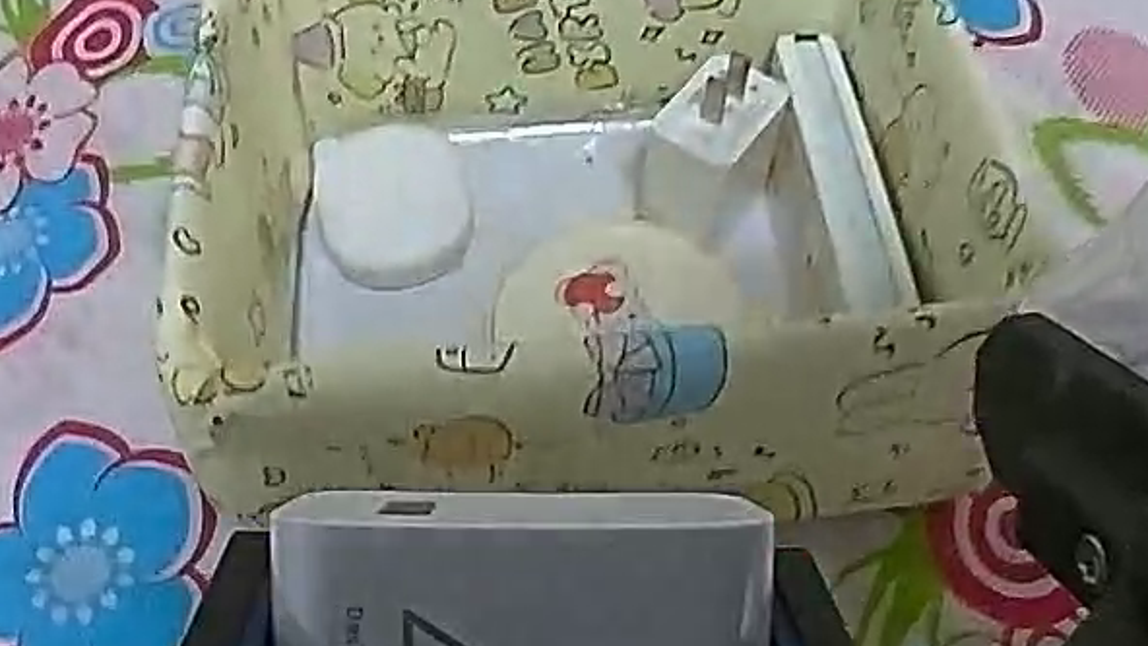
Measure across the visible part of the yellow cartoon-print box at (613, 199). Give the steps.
True size ≈ 19.6 cm
Edges: (172, 196), (1027, 202)
Size in the image = √((1027 − 172)² + (202 − 196)²) = 855 px
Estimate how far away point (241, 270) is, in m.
0.276
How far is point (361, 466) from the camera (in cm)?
25.3
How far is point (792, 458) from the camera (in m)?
0.266
